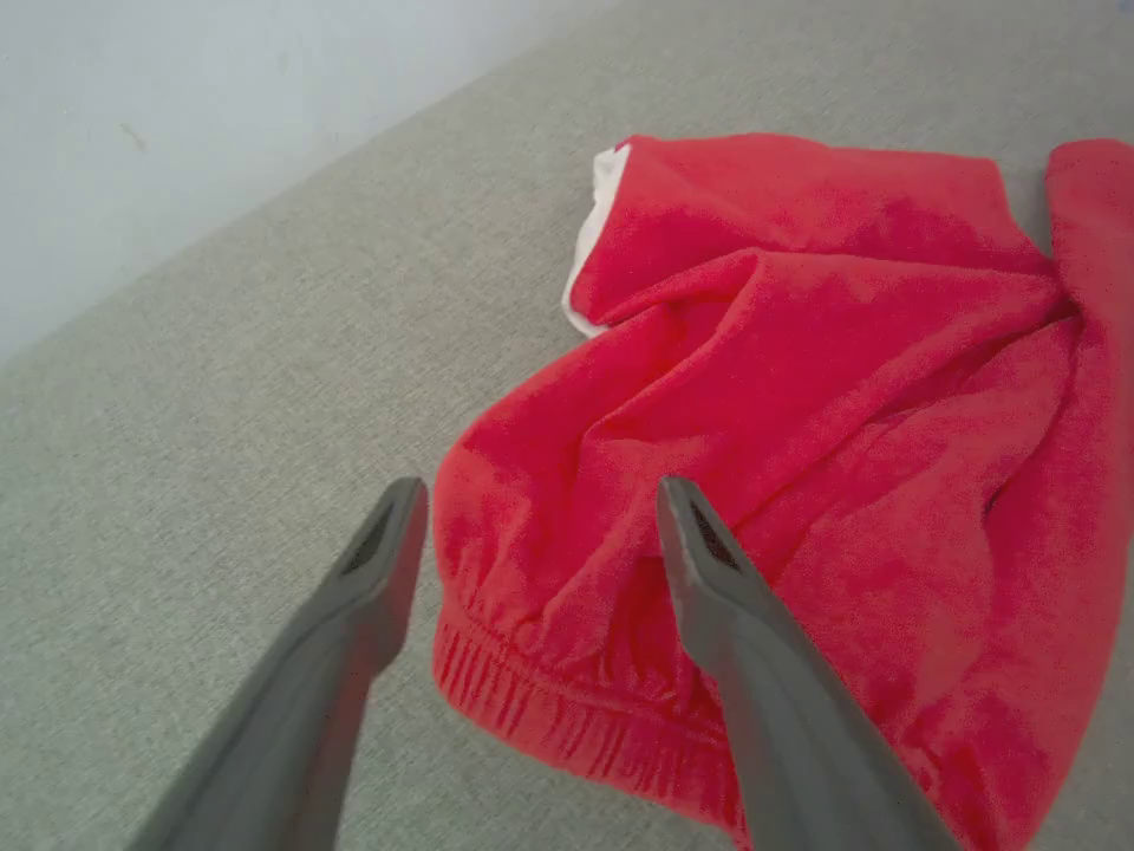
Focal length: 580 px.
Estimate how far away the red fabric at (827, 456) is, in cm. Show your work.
True span: about 16.6 cm
Edges: (548, 367), (1124, 552)
Span in pixels = sqrt((1124 - 548)^2 + (552 - 367)^2) = 605 px
Depth = focal length * true span / span in pixels = 580 * 16.6 / 605 = 15.9 cm
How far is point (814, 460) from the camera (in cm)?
16.3
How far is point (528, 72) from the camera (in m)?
0.361
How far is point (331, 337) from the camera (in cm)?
23.9
